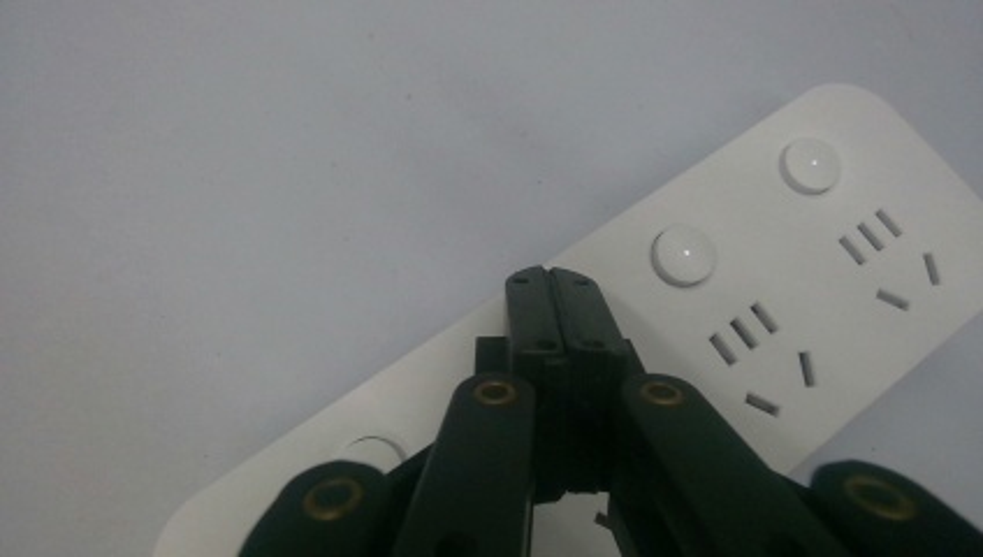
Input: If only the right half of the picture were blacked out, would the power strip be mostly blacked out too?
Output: yes
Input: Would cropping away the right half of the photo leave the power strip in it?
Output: no
